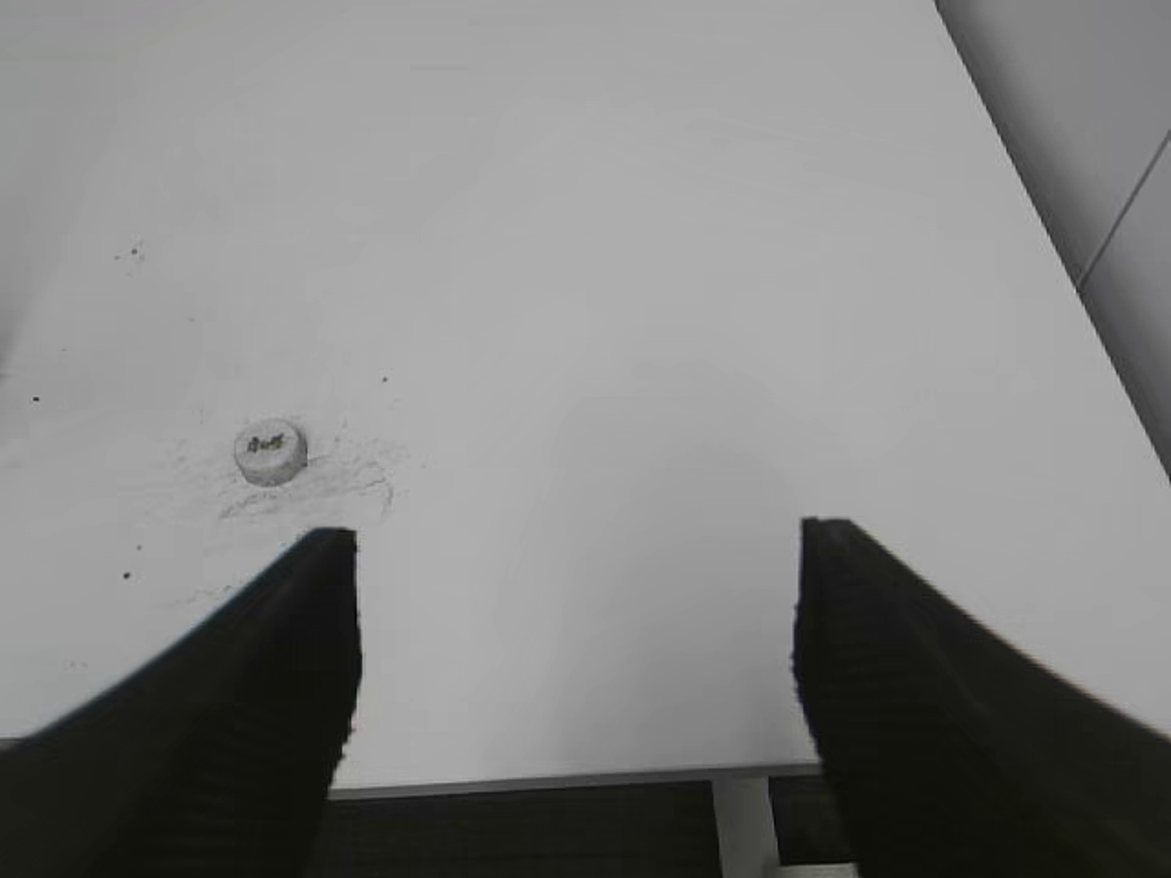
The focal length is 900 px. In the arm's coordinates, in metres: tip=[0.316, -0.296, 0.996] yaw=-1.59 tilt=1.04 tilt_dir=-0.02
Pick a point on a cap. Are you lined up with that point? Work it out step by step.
Cap: pixel (268, 452)
Where the gripper would land if lowered straight down: (572, 867)
Error right in the picture ≈ -0.132 m
Error up in the picture ≈ 0.164 m
Picture right, in the arm's axes = (cos(yaw), sin(yaw)) = (cos(-1.59), sin(-1.59)) = (-0.019, -1.000)
Picture up, in the arm's axes = (-sin(yaw), cos(yaw)) = (1.000, -0.019)
Move = error right · picture right + error up · picture up = -0.132 · (-0.019, -1.000) + 0.164 · (1.000, -0.019) = (0.167, 0.129) m
Goal = tip + move = (0.316, -0.296) + (0.167, 0.129) = (0.483, -0.167) m
Distance to move = √(0.167² + 0.129²) = 0.211 m
Lined up (within 0.02 m)? 0.211 ≥ 0.02, so no
